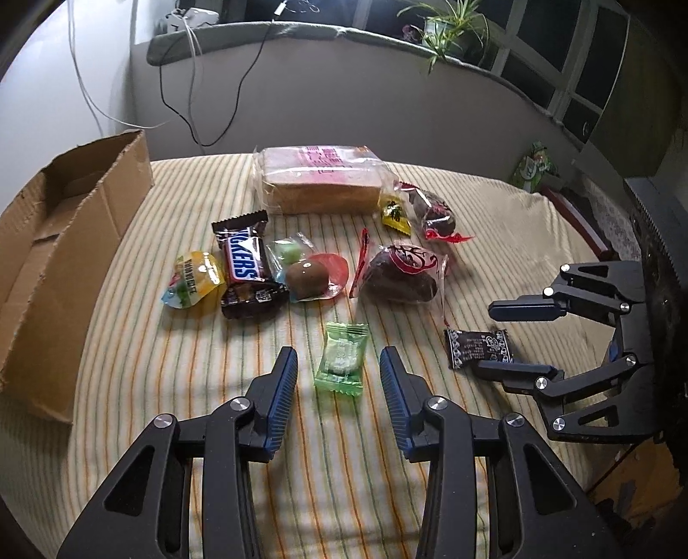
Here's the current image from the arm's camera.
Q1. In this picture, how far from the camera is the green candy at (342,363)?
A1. 13.9 centimetres.

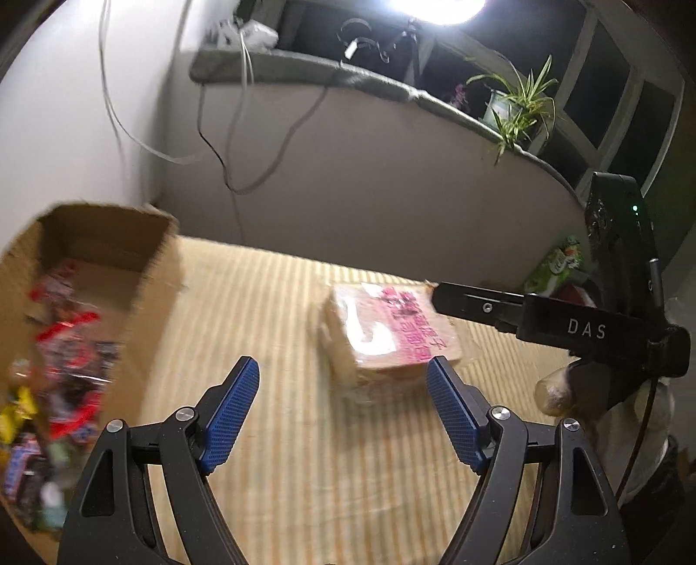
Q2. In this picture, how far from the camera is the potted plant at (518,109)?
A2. 40.7 centimetres.

